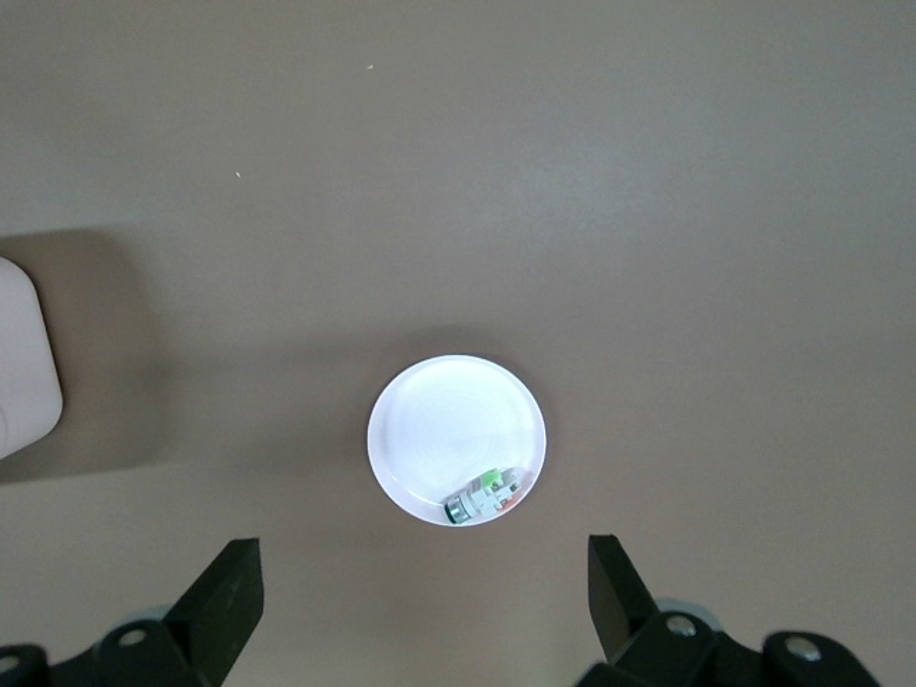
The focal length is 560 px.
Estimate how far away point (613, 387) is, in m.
0.577
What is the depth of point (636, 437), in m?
0.586
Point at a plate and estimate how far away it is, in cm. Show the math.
Location: (455, 418)
Endpoints: (368, 440), (546, 440)
Size in pixels = 546 - 368 = 178 px
Real size ~ 18.5 cm
Depth = focal length * real size / size in pixels = 560 * 18.5 / 178 = 58.2 cm
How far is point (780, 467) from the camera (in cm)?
58.8
